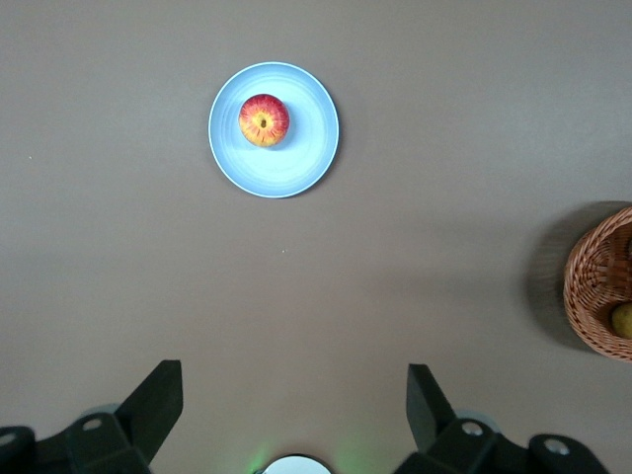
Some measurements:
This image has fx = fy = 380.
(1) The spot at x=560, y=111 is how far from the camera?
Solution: approx. 56.6 centimetres
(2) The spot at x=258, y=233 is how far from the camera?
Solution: approx. 63.3 centimetres
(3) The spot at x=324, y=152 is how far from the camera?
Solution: approx. 58.7 centimetres
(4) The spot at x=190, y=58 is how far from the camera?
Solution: approx. 58.8 centimetres
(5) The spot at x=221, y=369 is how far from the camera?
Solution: approx. 68.5 centimetres
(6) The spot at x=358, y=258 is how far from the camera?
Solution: approx. 62.9 centimetres
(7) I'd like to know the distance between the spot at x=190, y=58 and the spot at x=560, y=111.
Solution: approx. 56.7 centimetres
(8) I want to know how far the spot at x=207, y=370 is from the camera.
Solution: approx. 68.8 centimetres
